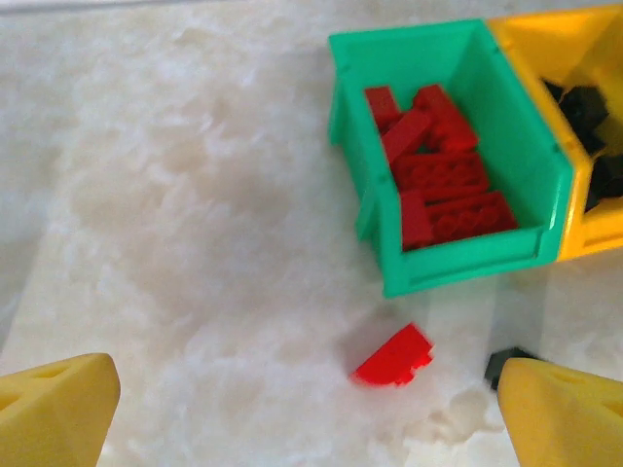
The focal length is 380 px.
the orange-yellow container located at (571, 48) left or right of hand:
Right
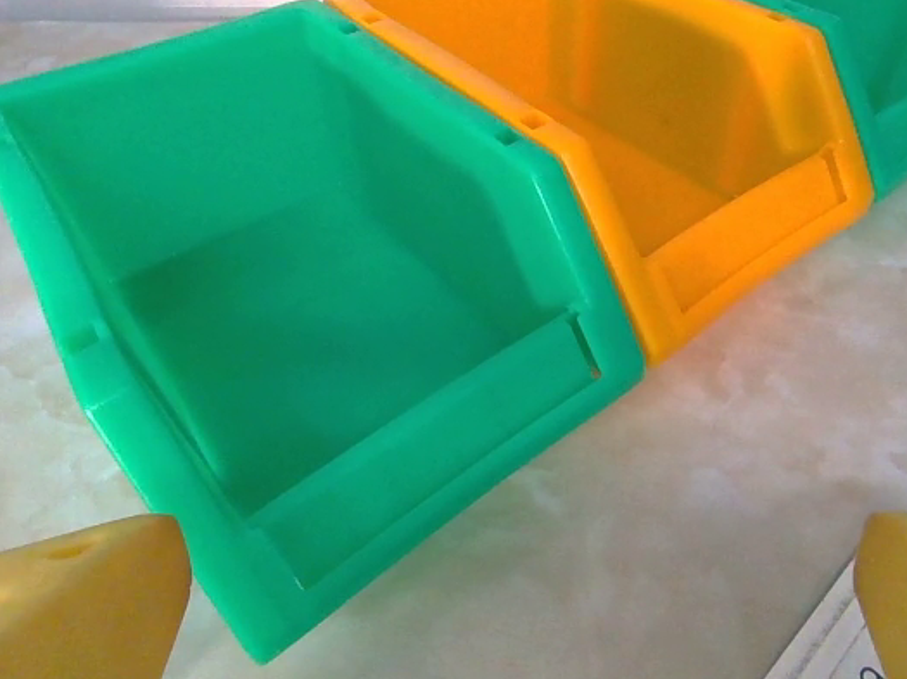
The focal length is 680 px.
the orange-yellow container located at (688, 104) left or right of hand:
Right
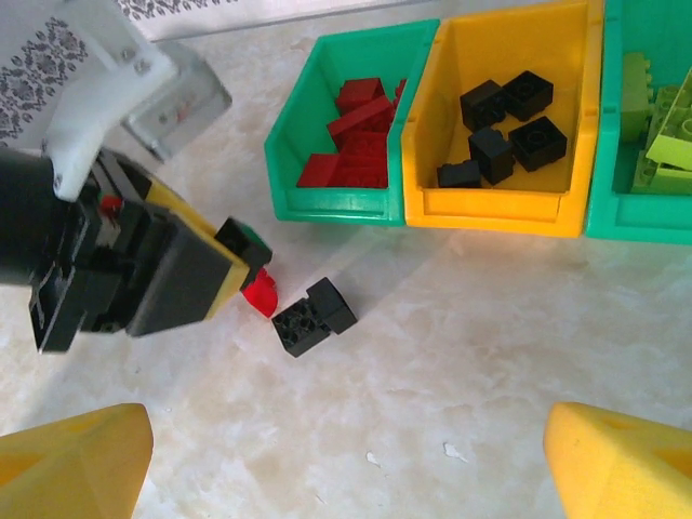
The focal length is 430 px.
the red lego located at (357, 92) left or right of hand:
Right
